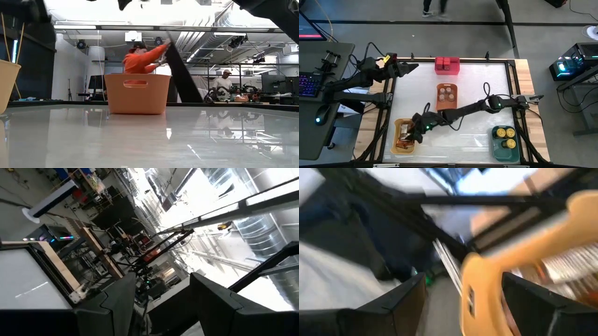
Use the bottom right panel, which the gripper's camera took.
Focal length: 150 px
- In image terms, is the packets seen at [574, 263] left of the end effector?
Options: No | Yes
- No
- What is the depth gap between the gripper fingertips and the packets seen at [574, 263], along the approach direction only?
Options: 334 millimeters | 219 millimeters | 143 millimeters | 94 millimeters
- 94 millimeters
